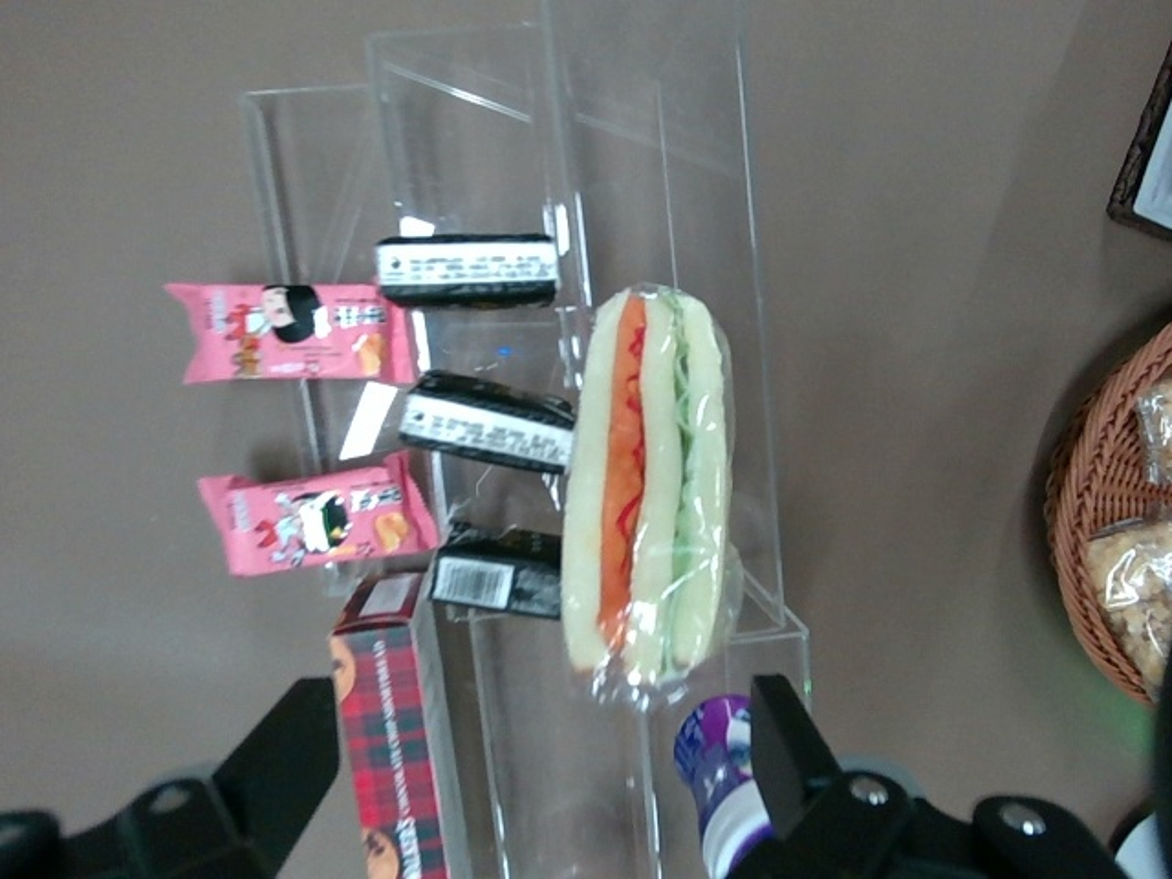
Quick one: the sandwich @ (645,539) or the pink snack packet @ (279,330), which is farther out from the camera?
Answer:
pink snack packet
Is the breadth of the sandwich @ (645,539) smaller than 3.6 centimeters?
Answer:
No.
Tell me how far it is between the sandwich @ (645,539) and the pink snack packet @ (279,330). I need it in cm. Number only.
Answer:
24.1
